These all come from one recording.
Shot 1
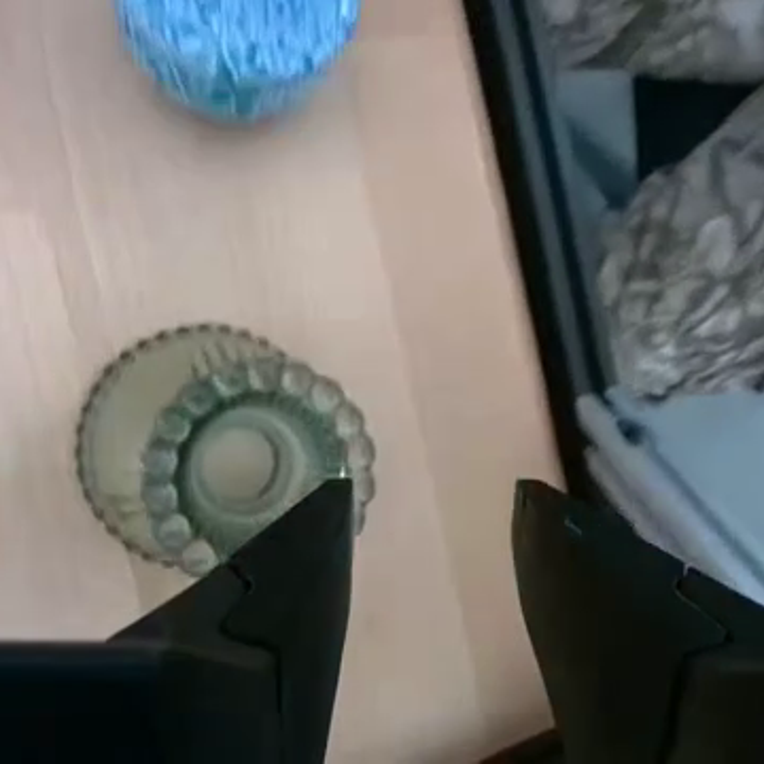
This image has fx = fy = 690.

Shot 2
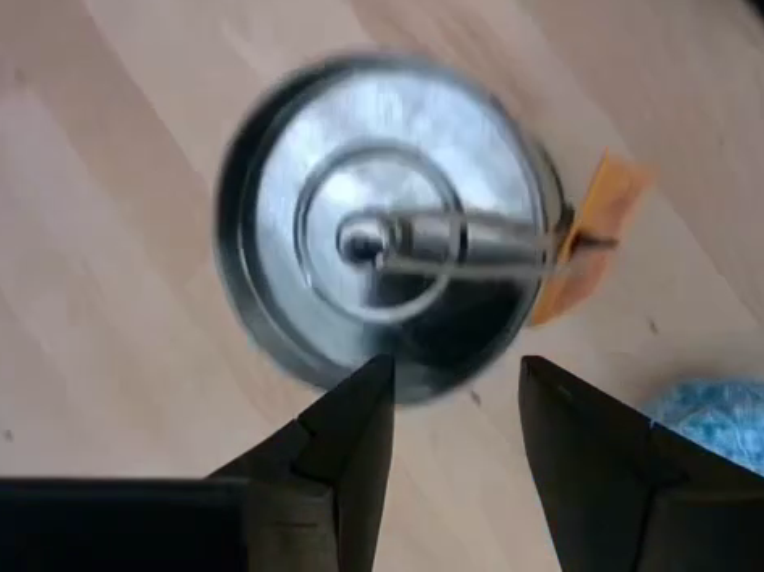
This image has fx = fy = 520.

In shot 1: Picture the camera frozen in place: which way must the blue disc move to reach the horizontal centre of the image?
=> right
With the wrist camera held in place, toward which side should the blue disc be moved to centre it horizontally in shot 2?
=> left
